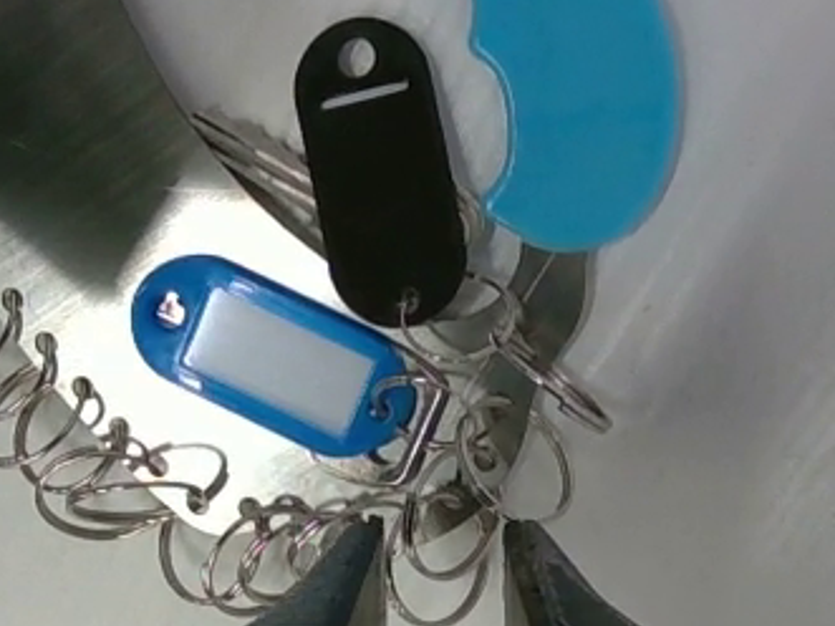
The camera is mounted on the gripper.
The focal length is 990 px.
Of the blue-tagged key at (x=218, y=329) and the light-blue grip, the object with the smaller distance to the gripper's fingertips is the blue-tagged key.
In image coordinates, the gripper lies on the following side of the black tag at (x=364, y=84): right.
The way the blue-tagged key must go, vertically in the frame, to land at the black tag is up.
